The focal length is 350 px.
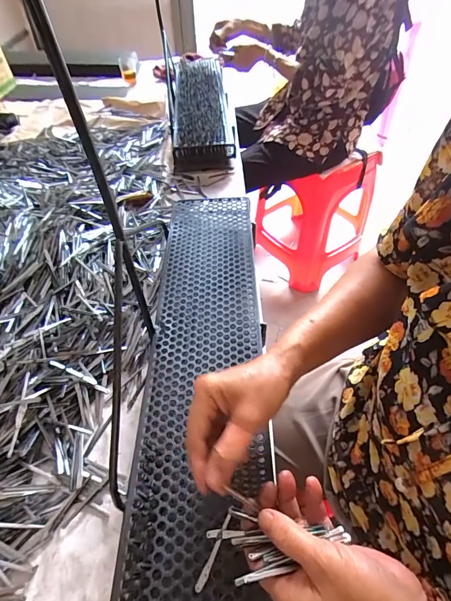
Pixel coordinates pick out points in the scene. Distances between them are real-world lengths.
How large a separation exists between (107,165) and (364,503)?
86.5 centimetres

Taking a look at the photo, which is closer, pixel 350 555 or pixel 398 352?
pixel 350 555

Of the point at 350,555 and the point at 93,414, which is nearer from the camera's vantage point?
the point at 350,555

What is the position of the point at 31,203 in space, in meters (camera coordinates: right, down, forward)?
(-0.381, -0.191, 0.680)

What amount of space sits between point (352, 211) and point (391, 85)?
50.8cm

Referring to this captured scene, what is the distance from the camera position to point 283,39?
47.09 inches

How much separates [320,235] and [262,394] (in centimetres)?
111.1

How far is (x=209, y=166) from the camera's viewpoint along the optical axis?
851mm

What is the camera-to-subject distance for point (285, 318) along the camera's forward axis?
1335mm

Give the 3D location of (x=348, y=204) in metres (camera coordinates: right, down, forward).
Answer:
(0.510, -0.401, 1.436)

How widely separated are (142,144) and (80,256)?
53.1 centimetres

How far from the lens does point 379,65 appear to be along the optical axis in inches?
37.23

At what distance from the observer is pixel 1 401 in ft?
1.388

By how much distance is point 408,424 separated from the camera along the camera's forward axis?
271 mm

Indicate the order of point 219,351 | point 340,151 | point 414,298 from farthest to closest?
point 340,151, point 219,351, point 414,298

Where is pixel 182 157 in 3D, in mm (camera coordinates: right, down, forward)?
(-106, -350, 846)

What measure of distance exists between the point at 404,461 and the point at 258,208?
1177mm

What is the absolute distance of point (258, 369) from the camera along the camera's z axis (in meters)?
0.309

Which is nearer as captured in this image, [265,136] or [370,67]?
[370,67]

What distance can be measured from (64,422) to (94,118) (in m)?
0.989

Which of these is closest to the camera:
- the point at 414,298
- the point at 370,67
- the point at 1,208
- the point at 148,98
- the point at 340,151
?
the point at 414,298

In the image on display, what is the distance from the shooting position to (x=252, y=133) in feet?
4.274

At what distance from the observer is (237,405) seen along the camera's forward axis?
28.7cm
